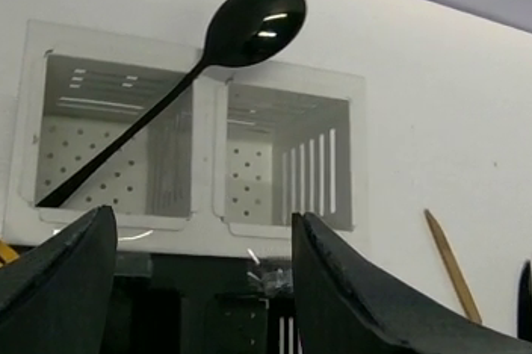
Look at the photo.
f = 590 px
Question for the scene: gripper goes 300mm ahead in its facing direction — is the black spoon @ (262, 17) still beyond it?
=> No
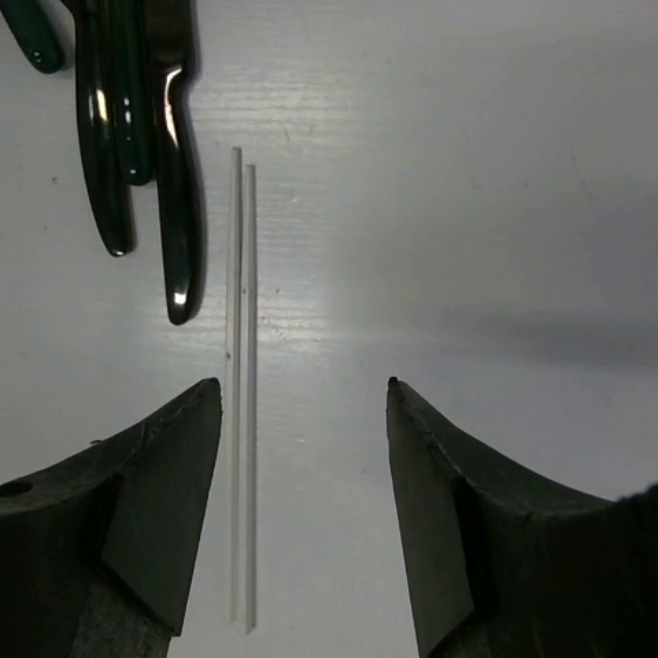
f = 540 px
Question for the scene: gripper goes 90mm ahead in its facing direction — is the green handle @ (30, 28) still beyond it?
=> Yes
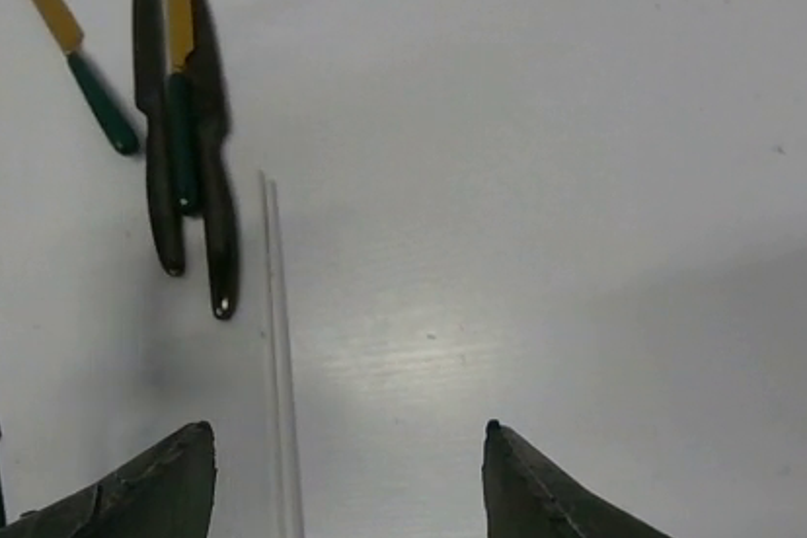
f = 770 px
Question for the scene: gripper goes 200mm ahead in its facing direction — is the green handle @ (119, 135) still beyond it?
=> Yes
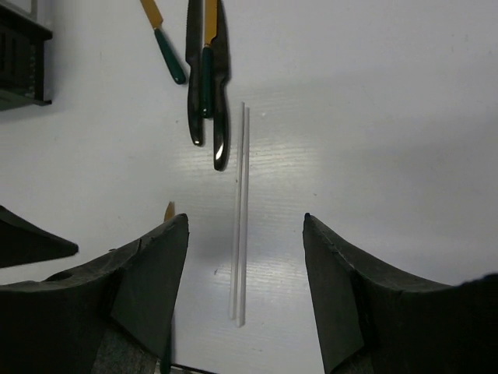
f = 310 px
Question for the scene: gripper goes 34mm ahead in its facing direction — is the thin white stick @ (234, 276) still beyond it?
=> Yes
